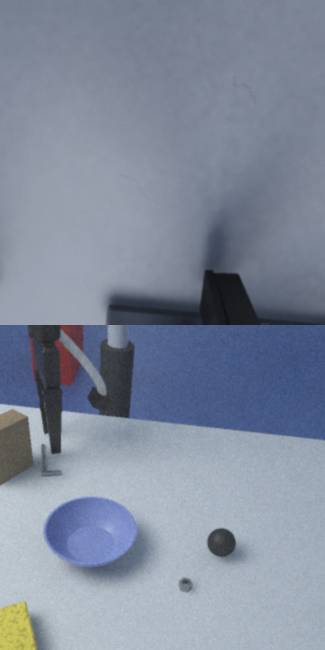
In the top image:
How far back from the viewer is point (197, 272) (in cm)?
10.3

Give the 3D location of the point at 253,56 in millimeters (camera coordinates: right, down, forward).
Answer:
(19, -22, 75)

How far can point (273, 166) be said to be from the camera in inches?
3.47

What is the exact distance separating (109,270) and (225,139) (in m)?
0.050

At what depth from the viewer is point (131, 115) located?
0.257 ft

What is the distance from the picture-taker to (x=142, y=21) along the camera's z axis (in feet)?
0.227

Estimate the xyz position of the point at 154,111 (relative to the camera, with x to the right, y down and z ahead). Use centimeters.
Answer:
(-0.2, -1.1, 7.8)

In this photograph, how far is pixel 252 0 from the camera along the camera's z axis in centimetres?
7.0

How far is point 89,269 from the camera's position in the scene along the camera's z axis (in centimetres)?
9.9

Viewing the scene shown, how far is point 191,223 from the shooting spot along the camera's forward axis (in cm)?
9.4

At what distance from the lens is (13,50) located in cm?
6.9

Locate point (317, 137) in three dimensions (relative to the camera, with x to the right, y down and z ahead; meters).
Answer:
(0.036, -0.006, 0.085)

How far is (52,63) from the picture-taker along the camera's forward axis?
0.071 m

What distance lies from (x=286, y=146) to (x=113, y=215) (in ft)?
0.151
